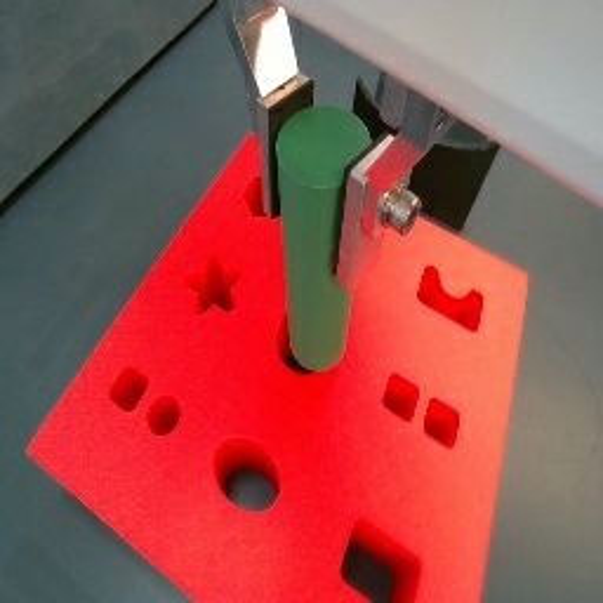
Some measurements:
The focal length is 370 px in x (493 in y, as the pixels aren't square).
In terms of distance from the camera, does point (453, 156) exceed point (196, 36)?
no
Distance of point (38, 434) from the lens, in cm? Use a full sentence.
The photo places point (38, 434) at a depth of 19.6cm.
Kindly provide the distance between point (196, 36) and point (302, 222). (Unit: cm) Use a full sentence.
The distance of point (196, 36) from point (302, 222) is about 40.9cm.
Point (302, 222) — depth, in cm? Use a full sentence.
Point (302, 222) appears at a camera distance of 13.0cm.
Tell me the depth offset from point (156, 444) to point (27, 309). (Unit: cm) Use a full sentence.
Relative to the camera, point (27, 309) is deeper than point (156, 444) by 8.7cm.
